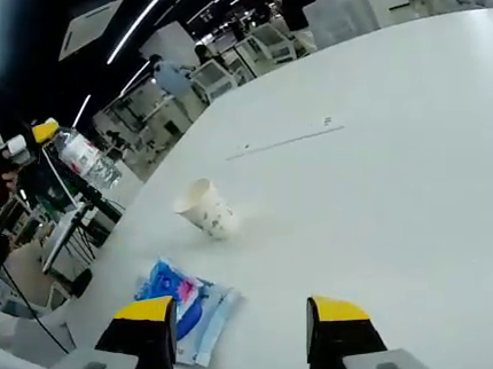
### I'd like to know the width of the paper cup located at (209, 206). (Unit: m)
Around 0.057 meters across.

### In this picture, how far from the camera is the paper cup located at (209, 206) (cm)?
It's roughly 33.5 centimeters from the lens.

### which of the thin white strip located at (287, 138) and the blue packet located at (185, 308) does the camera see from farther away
the thin white strip

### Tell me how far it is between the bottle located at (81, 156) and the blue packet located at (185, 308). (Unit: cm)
Around 29.7 centimeters, point to point.

